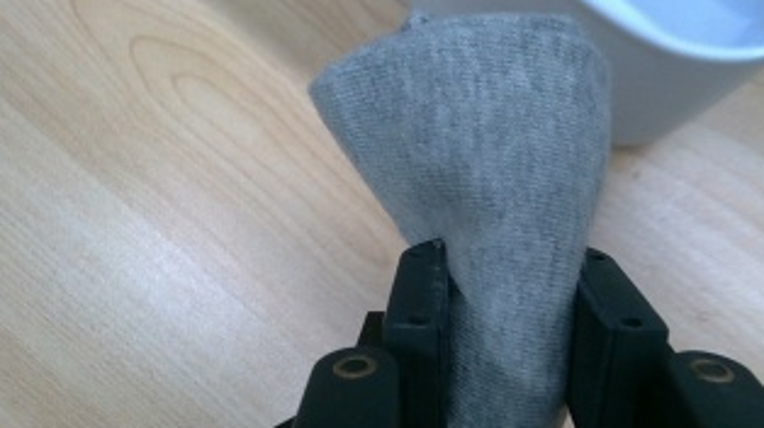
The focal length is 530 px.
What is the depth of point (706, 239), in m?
0.183
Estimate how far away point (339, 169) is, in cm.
18.7
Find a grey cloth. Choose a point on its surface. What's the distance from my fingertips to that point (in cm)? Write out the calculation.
Where the fingertips would meet: at (500, 298), depth: about 11.2 cm
Grey cloth: at (465, 103), depth: about 8.0 cm
Forward = object depth - fingertip depth = 8.0 - 11.2 = -3.2 cm
Right of the fingertips: about -0.8 cm
Down from the fingertips: about -3.1 cm
Total distance = sqrt(forward^2 + right^2 + down^2) = sqrt((-3.2)^2 + (-0.8)^2 + (-3.1)^2) = 4.5 cm
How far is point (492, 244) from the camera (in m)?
0.084
